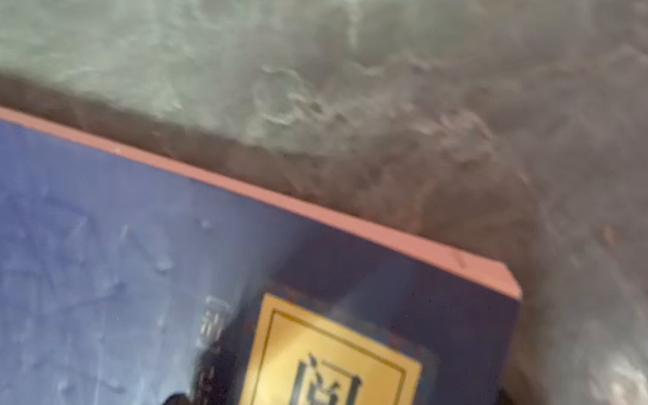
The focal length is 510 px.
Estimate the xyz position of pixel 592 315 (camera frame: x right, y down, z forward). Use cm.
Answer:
(4.9, 1.9, 9.5)

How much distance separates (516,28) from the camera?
9.0cm

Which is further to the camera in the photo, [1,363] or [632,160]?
[1,363]

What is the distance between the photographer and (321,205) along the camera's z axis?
0.103m

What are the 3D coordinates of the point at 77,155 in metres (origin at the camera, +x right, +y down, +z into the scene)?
(-0.049, -0.009, 0.103)

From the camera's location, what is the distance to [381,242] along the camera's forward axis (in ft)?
0.297

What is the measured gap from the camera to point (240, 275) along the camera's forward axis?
0.320 ft

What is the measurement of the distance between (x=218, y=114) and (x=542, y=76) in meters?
0.063

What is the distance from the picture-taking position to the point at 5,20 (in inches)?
4.46

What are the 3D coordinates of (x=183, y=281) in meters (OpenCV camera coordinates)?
(-0.027, 0.013, 0.101)

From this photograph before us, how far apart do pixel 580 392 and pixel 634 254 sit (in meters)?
0.026

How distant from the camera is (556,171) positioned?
92mm

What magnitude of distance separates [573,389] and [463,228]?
3.4 cm

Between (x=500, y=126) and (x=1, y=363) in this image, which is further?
(x=1, y=363)

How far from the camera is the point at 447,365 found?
0.296ft

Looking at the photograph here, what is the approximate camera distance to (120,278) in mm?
104

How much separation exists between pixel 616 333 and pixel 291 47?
3.08 inches

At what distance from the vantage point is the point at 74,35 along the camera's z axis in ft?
0.360

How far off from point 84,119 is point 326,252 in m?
0.062

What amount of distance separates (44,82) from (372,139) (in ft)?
0.246
